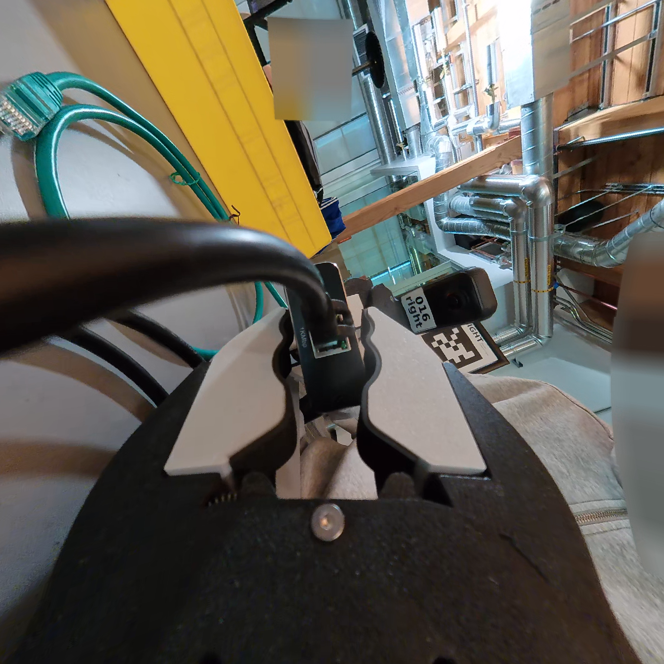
closer one? the surface at (451, 369) / the dark metal switch at pixel (328, 363)
Tell me briefly. Answer: The nearer one is the surface at (451, 369).
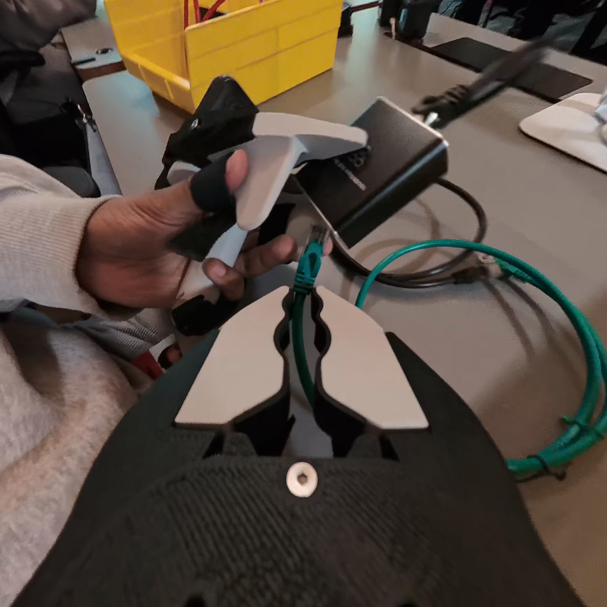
closer one? the switch at pixel (387, 164) / the grey table at pixel (460, 345)
Tell me briefly. Answer: The nearer one is the switch.
